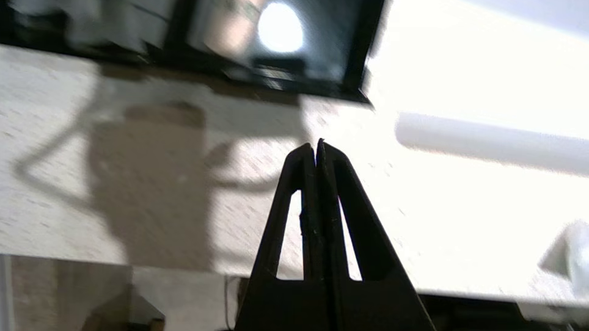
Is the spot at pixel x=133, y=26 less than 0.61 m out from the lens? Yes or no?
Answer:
yes
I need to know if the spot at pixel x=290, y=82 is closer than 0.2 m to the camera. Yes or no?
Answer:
no
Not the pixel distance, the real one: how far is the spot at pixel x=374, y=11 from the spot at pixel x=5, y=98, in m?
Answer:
0.246
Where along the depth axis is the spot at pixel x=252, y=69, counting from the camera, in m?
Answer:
0.269
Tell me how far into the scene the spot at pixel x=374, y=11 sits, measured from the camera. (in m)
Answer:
0.270
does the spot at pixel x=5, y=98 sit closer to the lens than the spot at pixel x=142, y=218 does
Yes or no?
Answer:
yes
